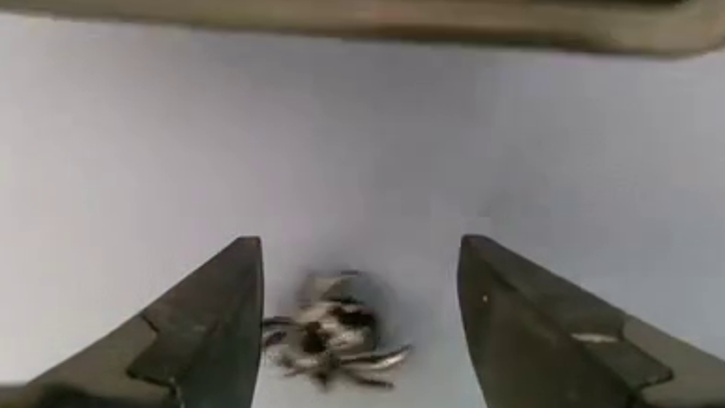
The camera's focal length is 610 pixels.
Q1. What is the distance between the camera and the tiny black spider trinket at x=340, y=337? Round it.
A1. 12 cm

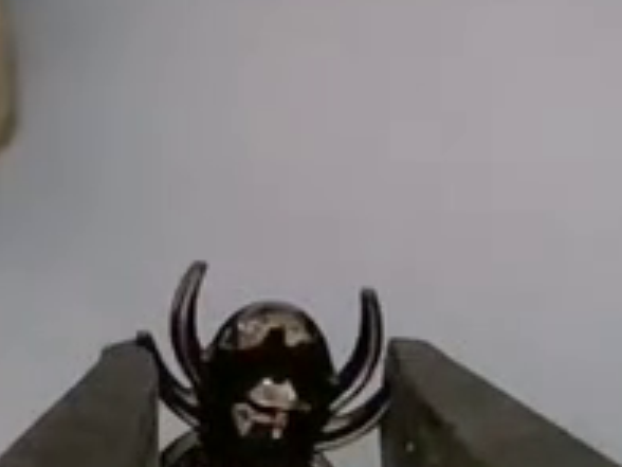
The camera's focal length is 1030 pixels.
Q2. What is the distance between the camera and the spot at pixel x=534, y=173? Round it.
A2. 17 cm

